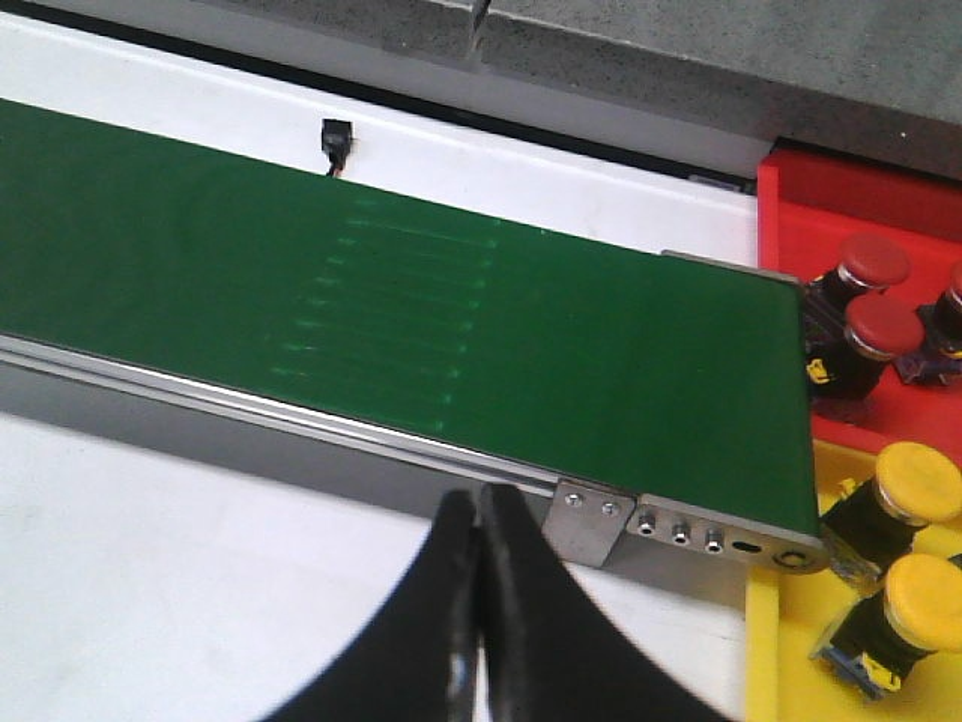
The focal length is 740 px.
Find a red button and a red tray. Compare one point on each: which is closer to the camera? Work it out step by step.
Red button: at (874, 259), depth: about 40.1 cm
Red tray: at (816, 199), depth: about 53.9 cm
Comparison: 40.1 < 53.9
Closer to the camera: red button
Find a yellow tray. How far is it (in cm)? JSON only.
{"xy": [789, 688], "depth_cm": 33.0}
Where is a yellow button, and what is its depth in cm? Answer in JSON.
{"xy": [920, 480], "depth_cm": 31.5}
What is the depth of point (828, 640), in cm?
32.3
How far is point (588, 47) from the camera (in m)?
0.492
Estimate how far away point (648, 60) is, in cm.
48.9
